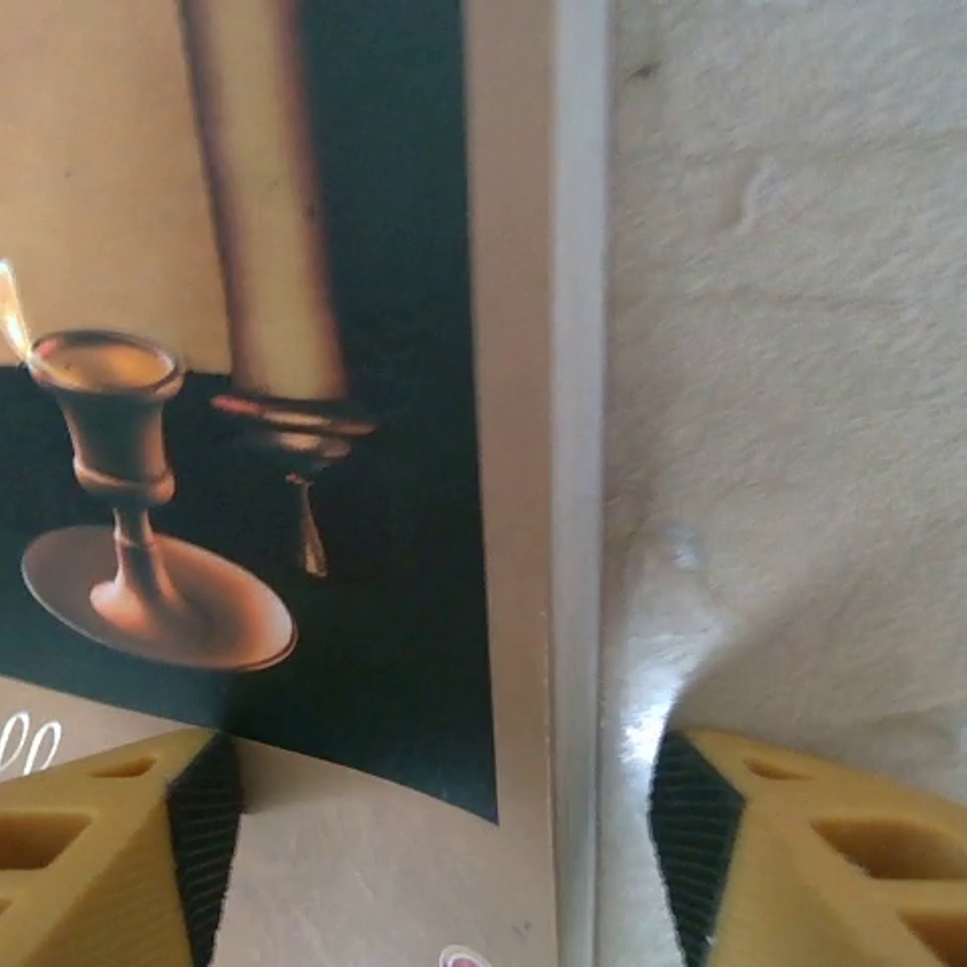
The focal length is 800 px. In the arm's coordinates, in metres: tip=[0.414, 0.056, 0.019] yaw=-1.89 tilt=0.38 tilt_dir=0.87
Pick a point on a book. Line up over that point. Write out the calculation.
Book: at (206, 317)
Going straight down, the gripper lands at: (452, 764)
Gap right in the picture ≈ -0.024 m
Gap up in the picture ≈ 0.052 m
Picture right, in the arm's axes = (cos(yaw), sin(yaw)) = (cos(-1.89), sin(-1.89)) = (-0.314, -0.949)
Picture up, in the arm's axes = (-sin(yaw), cos(yaw)) = (0.949, -0.314)
Move = gap right × picture right + gap up × picture up = -0.024 × (-0.314, -0.949) + 0.052 × (0.949, -0.314) = (0.057, 0.006) m
New position = tip + move = (0.414, 0.056) + (0.057, 0.006) = (0.471, 0.062) m
Distance to move = √(0.057² + 0.006²) = 0.057 m
Lined up already (within 0.02 m)? 0.057 ≥ 0.02, so no
